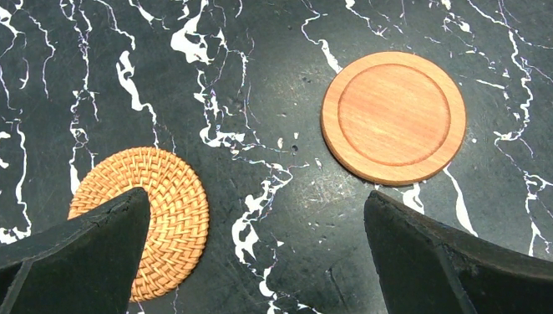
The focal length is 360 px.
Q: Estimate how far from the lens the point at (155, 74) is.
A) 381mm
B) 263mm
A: B
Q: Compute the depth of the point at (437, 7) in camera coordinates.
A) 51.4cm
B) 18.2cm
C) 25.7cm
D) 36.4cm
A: C
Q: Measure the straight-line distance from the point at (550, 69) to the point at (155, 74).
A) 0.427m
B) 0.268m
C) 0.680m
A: B
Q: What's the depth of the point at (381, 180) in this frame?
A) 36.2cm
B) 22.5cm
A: B
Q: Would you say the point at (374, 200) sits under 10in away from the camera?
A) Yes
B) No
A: A
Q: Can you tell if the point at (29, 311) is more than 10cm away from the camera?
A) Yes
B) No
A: B
